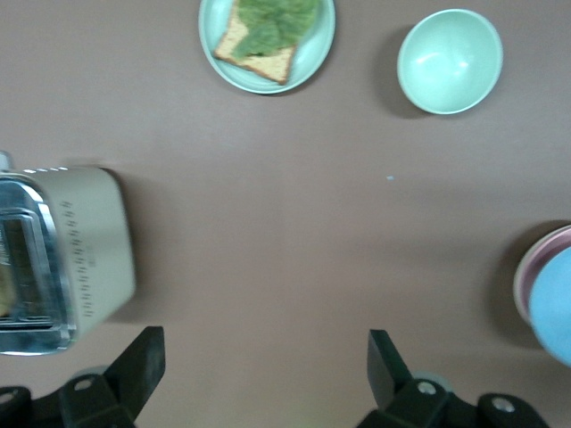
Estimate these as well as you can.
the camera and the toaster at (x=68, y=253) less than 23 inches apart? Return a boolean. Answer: true
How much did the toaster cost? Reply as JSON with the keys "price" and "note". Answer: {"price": null, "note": "The photo can't show what the toaster cost."}
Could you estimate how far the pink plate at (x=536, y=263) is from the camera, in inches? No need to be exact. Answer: 21 inches
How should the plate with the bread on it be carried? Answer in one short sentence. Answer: Keep it level so the food on top doesn't slide off.
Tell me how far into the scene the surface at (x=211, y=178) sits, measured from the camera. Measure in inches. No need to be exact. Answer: 23 inches
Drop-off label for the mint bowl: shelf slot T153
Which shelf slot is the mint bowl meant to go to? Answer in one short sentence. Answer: The mint bowl should go to shelf slot T153.
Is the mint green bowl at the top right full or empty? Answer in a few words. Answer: It is empty.
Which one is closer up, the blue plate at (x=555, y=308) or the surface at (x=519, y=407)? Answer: the surface at (x=519, y=407)
